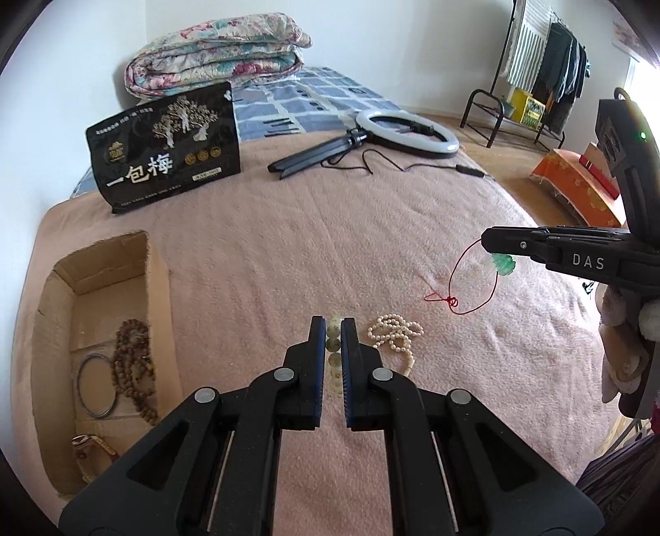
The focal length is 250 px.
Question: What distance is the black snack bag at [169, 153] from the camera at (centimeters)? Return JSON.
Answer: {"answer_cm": 28.5}

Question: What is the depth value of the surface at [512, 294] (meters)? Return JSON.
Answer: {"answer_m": 0.267}

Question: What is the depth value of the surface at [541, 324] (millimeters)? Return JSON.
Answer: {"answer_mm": 242}

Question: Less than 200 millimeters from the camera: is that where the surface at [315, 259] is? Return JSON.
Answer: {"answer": false}

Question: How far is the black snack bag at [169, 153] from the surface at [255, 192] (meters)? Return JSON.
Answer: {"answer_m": 0.146}

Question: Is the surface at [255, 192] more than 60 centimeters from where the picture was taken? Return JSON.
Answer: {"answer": false}

